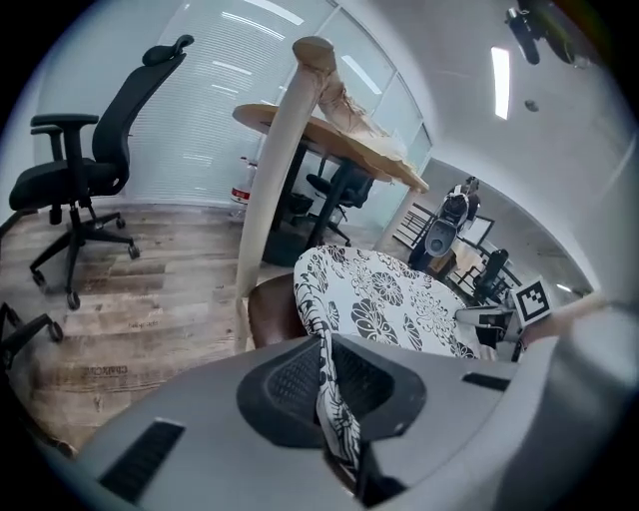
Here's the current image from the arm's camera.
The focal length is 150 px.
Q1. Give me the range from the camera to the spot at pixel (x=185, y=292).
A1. About 0.50 m.

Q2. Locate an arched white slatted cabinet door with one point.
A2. I don't see the arched white slatted cabinet door anywhere in the frame.

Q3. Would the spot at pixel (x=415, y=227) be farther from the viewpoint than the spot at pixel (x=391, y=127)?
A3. yes

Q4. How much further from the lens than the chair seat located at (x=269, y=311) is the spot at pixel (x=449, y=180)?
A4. That's about 2.23 m.

